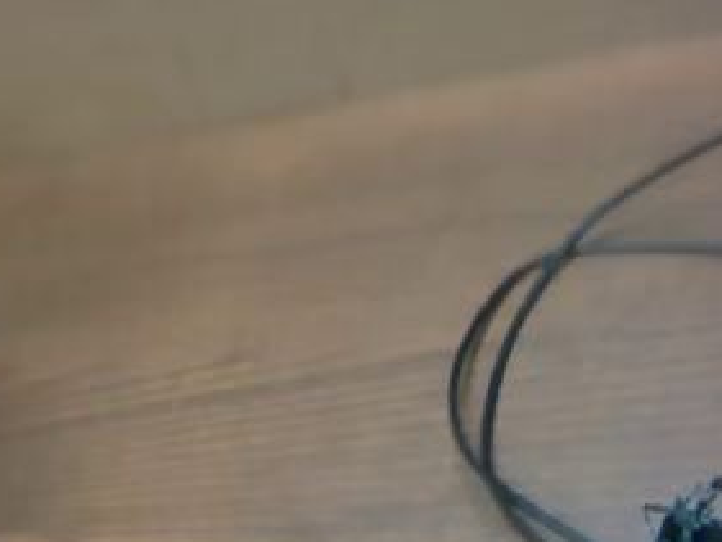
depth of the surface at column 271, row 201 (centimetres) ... 59.7
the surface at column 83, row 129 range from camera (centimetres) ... 72.0
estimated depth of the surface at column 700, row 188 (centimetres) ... 49.8
